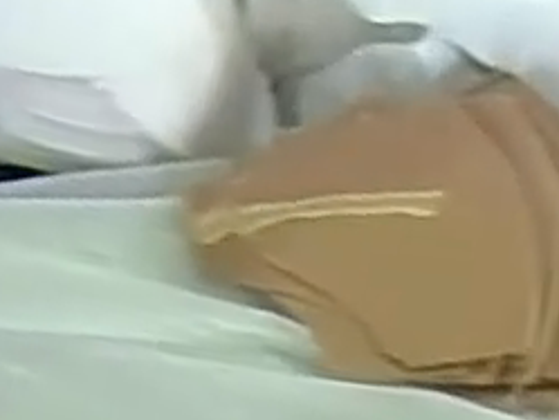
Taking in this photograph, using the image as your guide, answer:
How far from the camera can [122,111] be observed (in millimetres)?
450

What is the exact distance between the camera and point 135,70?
44.8 cm

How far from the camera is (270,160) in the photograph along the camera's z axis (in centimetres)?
44.5

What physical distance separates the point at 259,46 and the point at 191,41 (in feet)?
0.083

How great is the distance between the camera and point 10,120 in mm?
447

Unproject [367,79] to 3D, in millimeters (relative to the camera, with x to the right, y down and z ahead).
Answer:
(27, -40, 448)

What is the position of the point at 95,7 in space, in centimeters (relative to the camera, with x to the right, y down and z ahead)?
(-5.7, -6.2, 44.1)

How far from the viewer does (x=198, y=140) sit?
0.458 meters

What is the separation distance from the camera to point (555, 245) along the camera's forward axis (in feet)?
1.347

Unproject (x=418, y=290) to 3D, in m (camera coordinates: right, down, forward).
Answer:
(0.039, 0.023, 0.410)

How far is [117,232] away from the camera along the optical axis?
44.6 centimetres

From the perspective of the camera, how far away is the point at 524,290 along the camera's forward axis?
1.326 ft

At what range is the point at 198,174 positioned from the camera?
45.5cm
